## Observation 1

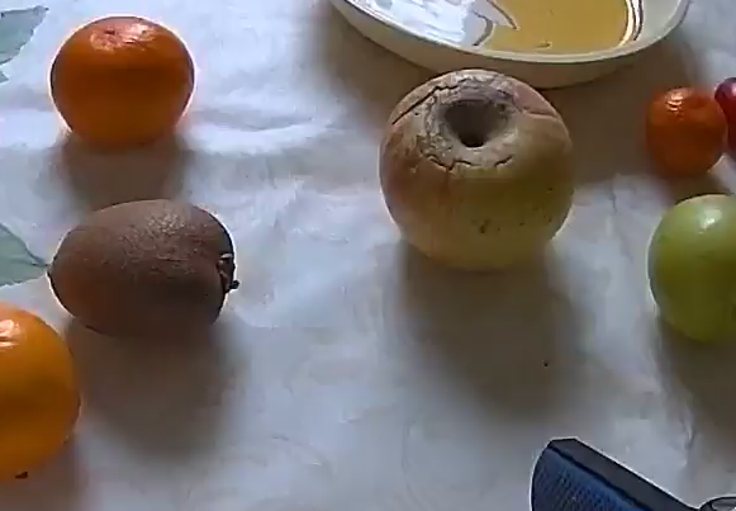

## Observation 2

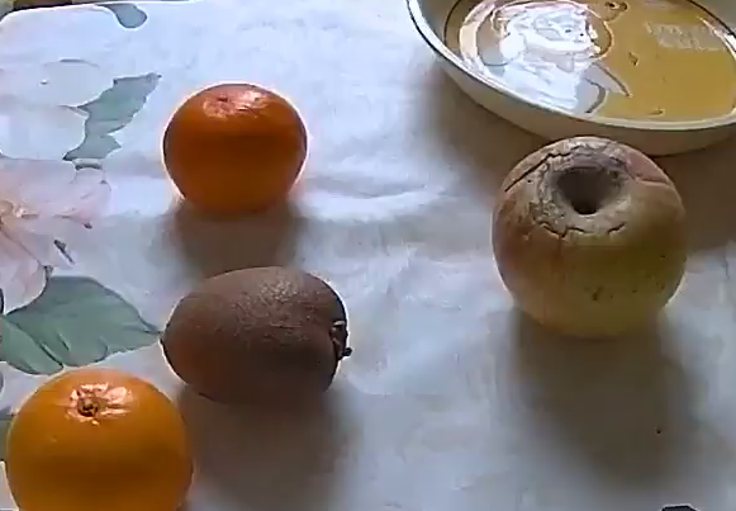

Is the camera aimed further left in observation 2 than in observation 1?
yes

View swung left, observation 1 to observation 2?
yes

